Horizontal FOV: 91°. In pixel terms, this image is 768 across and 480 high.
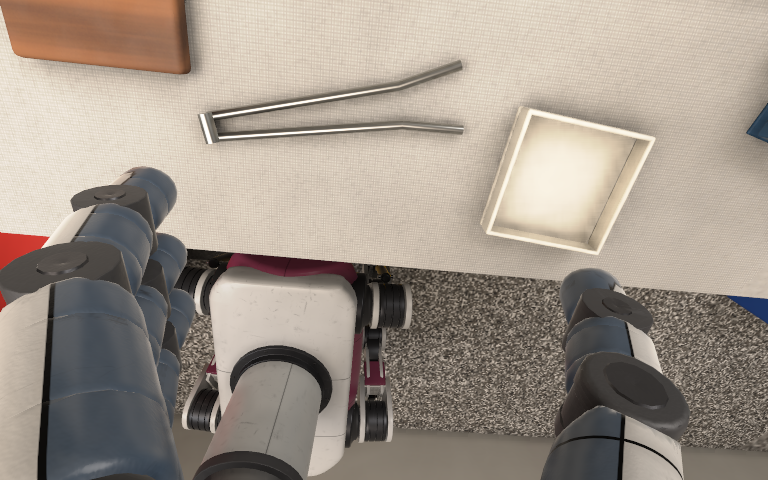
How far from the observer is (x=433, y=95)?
374 mm

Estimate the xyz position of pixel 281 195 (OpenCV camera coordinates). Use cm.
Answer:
(-11.2, -4.9, 41.6)

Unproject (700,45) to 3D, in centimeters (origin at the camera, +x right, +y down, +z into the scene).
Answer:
(29.8, -18.3, 35.8)

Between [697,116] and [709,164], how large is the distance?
0.06 metres

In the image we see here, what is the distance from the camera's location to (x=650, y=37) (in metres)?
0.35

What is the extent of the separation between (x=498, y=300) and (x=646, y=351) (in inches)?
50.91

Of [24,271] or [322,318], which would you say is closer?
[24,271]

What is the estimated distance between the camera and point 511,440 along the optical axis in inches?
62.77

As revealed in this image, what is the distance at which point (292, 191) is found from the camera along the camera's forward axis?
41.4cm

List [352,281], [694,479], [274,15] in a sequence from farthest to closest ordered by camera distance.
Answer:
[694,479] → [352,281] → [274,15]

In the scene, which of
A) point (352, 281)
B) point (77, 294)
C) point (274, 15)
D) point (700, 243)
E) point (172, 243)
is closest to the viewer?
point (77, 294)

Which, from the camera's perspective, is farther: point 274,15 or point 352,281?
point 352,281

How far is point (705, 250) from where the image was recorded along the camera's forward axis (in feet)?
1.47

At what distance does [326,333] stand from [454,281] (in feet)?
2.28

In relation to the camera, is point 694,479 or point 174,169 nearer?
point 174,169

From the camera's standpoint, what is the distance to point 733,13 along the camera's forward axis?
13.68 inches

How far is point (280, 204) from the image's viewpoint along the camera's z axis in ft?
1.38

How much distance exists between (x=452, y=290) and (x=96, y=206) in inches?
50.21

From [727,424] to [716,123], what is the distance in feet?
6.14

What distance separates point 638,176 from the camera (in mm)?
410

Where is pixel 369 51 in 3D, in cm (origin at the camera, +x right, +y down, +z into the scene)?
(-1.4, -17.7, 35.8)

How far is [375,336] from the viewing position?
1.03 meters

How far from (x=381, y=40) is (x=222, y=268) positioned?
0.55 metres
